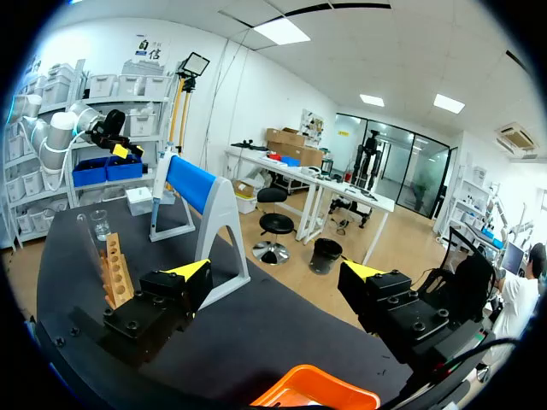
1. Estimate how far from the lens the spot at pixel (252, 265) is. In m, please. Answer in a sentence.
The camera is 0.48 m from the spot at pixel (252, 265).
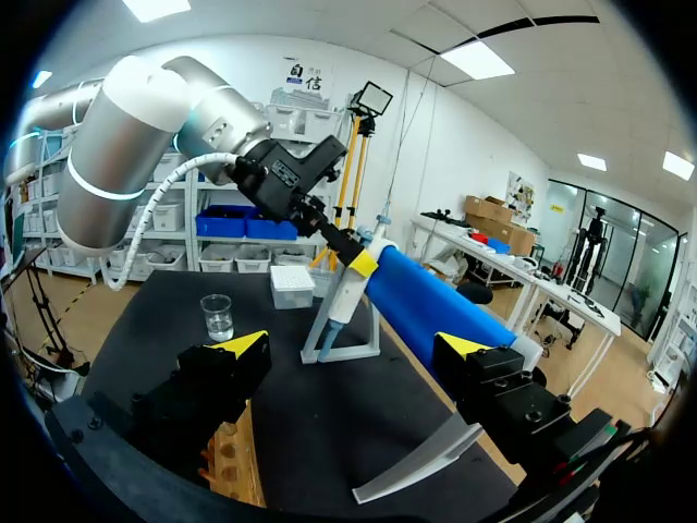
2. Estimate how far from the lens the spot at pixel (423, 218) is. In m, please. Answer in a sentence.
The camera is 2.40 m from the spot at pixel (423, 218).
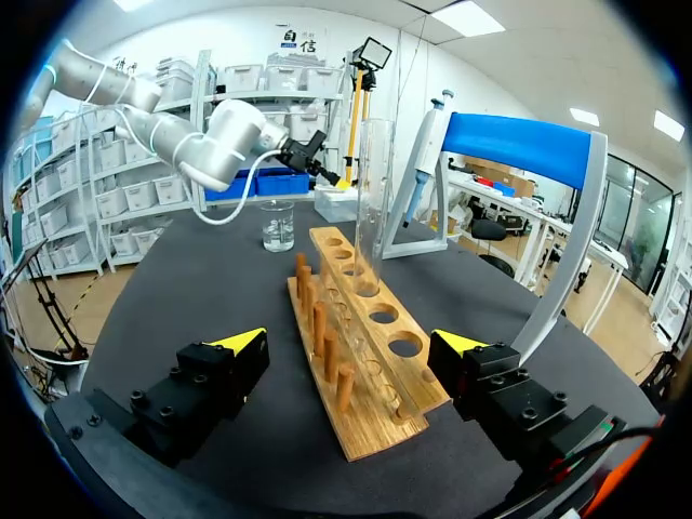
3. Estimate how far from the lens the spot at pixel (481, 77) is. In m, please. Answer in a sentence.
The camera is 2.37 m from the spot at pixel (481, 77).
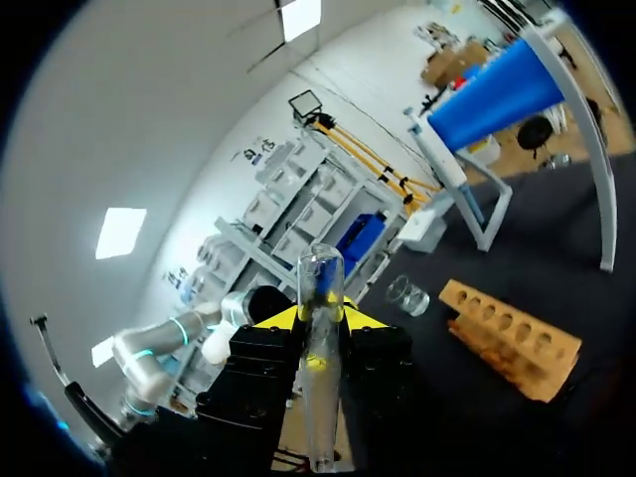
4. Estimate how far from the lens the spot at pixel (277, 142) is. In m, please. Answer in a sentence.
The camera is 2.30 m from the spot at pixel (277, 142).
